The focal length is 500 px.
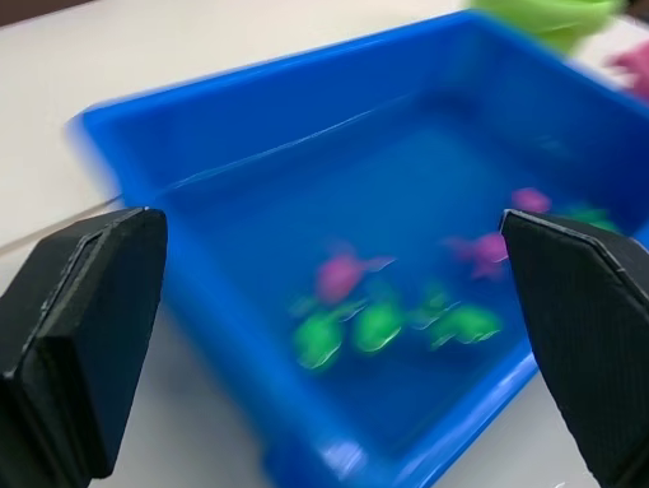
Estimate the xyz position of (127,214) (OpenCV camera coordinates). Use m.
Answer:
(-0.033, -0.005, 0.082)

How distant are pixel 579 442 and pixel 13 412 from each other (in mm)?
78

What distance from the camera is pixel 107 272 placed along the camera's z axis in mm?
66

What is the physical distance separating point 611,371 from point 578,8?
0.394 meters

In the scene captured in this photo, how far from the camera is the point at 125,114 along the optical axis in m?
0.218

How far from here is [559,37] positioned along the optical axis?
1.282 ft

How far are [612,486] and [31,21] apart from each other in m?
0.530

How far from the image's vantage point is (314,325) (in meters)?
0.224

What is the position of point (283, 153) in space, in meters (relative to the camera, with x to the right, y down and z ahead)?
(-0.026, -0.056, 0.305)

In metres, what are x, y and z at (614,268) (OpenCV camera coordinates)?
(0.039, 0.003, 0.070)

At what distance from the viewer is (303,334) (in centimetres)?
22.2

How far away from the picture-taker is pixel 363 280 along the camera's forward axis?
257mm

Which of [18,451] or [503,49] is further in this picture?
[503,49]

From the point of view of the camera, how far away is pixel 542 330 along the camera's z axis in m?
0.087

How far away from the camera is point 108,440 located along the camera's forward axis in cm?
6.8

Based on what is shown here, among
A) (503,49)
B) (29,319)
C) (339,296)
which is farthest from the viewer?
(503,49)

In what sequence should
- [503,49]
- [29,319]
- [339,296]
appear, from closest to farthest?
[29,319] → [339,296] → [503,49]

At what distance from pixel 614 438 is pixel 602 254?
2.5 centimetres

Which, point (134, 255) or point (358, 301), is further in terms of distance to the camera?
point (358, 301)

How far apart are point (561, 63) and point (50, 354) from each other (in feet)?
1.187

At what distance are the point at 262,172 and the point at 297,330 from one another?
109mm

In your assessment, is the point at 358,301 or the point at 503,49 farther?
the point at 503,49

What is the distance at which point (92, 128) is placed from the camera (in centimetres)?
20.8
